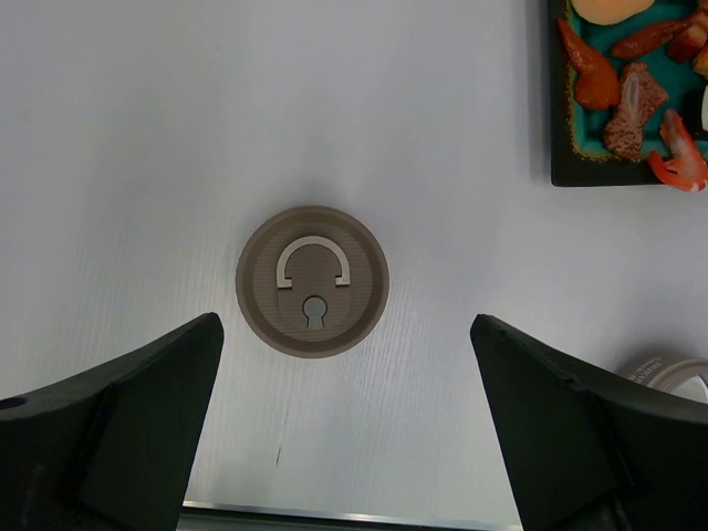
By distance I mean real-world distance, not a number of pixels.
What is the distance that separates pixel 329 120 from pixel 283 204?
7.5 cm

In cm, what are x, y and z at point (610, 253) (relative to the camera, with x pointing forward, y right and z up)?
(37.4, 22.3, 1.4)

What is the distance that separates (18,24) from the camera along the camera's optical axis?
0.31 m

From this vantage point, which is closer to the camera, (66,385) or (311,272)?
(66,385)

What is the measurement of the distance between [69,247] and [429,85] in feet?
1.00

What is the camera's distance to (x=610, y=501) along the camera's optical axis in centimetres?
7.4

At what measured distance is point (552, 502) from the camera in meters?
0.09

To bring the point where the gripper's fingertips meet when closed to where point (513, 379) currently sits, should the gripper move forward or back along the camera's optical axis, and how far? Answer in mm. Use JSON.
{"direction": "back", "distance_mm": 34}

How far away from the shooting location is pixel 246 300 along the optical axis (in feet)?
1.04

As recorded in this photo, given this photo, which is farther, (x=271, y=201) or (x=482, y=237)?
(x=482, y=237)

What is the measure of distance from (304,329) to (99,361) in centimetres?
15.6

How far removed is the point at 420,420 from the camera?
1.167ft

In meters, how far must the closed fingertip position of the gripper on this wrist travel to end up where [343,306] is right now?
0.18

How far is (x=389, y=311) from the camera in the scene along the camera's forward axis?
0.35 m

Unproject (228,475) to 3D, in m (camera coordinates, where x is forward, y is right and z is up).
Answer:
(0.335, -0.100, -0.161)

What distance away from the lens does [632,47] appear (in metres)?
0.35

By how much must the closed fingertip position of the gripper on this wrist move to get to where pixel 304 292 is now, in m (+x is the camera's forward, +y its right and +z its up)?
(0.175, -0.036, 0.002)

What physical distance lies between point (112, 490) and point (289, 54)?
327mm

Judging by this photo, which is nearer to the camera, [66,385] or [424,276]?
[66,385]

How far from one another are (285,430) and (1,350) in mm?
216

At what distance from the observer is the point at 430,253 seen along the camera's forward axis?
0.35 m

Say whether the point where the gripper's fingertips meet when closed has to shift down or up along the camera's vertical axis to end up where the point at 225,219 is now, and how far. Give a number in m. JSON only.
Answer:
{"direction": "up", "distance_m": 0.058}

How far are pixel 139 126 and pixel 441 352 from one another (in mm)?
293

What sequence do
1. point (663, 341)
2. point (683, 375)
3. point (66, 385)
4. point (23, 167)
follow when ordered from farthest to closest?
point (663, 341) > point (683, 375) > point (23, 167) > point (66, 385)

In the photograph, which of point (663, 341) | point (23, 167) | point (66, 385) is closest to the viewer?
point (66, 385)

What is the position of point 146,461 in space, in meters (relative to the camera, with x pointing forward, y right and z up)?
(0.093, -0.045, -0.042)

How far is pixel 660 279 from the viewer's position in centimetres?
38.2
